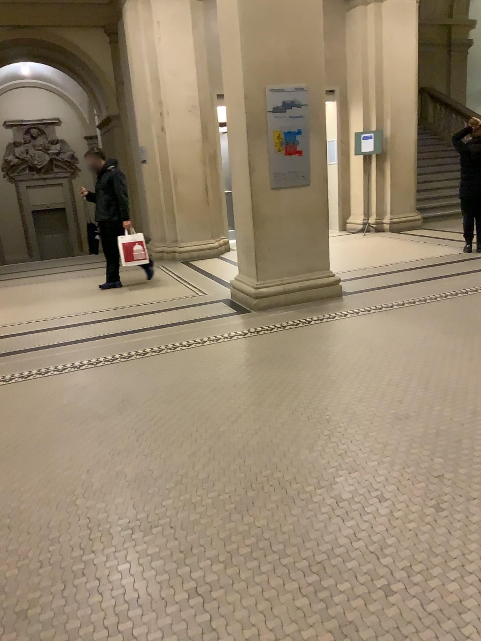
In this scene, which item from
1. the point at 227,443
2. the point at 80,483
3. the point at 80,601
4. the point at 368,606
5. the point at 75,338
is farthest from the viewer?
the point at 75,338

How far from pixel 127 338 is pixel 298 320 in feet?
5.02

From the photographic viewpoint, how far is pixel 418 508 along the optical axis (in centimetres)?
215

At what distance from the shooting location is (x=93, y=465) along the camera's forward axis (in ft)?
8.73

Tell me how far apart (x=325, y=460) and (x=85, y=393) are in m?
1.80

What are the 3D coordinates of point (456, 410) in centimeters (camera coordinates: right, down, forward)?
(118, 53, 290)

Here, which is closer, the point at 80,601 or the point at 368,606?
the point at 368,606

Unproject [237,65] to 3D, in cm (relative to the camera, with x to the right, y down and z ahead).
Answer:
(-1, -225, 480)

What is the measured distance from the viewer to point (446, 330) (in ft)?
13.7

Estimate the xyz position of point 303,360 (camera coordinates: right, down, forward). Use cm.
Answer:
(46, 34, 383)

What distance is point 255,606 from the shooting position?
1.75m

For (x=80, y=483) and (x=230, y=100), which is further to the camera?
(x=230, y=100)

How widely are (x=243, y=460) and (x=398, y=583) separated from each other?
0.99 m

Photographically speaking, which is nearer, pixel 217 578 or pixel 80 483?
pixel 217 578

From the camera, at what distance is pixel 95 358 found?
4.26 metres

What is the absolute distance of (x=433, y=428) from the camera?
274 cm

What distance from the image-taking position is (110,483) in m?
2.50

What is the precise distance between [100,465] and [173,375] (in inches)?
46.6

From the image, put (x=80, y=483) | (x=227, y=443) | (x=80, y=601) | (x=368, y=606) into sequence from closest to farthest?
(x=368, y=606), (x=80, y=601), (x=80, y=483), (x=227, y=443)

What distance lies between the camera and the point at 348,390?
129 inches

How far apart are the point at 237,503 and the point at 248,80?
3.95 metres

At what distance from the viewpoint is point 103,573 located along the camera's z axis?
193cm

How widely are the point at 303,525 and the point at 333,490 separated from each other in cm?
27
